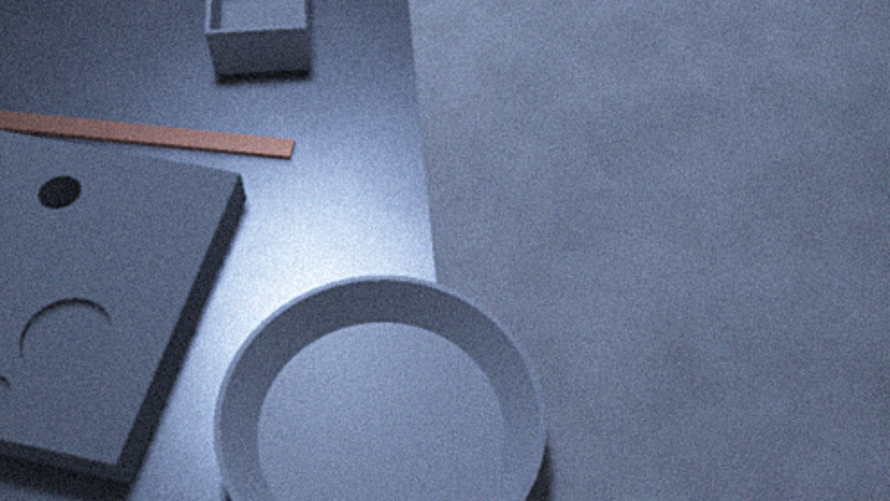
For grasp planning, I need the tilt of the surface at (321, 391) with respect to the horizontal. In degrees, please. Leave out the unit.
0

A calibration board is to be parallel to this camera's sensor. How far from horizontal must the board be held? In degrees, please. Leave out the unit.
36

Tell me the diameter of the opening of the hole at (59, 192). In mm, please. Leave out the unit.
22

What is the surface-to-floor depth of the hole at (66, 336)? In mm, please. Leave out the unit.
4

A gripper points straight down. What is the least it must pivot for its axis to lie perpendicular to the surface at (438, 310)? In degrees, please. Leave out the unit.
53

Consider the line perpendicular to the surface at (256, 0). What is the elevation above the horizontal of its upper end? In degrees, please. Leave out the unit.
90

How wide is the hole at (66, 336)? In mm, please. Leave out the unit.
43

